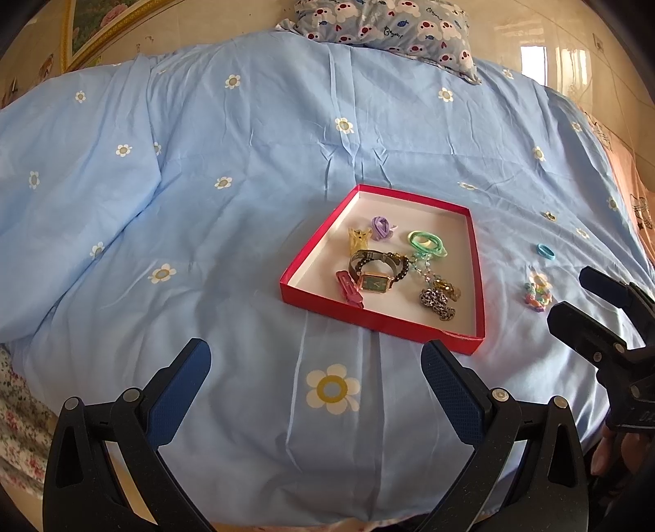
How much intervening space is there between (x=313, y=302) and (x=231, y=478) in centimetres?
18.6

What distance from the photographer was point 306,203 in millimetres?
481

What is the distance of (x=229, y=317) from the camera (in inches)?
10.56

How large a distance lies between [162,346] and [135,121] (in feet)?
2.33

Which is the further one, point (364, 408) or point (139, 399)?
point (364, 408)

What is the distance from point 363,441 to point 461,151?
2.188 feet

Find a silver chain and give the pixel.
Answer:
[438,303]

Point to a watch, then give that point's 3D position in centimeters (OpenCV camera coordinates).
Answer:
[375,282], at (6.4, 1.4, 26.9)

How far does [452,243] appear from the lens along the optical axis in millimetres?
339

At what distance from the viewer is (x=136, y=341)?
254mm

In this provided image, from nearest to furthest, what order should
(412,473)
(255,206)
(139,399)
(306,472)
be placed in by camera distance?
(139,399) < (412,473) < (306,472) < (255,206)

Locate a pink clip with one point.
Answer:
(348, 287)

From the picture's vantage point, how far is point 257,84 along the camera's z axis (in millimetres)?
512

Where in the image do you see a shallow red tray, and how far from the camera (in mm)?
(478,286), 248 mm

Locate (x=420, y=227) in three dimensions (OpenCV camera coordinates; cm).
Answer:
(16.7, -6.7, 37.6)

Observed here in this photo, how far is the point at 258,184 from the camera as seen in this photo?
55.4 cm

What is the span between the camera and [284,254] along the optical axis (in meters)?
0.34

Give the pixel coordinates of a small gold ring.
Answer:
(549, 215)

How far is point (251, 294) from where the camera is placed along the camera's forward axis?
287 millimetres

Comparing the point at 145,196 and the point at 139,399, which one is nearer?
the point at 139,399

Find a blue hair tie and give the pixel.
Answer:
[545,251]

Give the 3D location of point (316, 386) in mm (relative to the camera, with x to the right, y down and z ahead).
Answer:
(1, 100, 200)

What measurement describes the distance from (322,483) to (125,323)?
12.50 inches
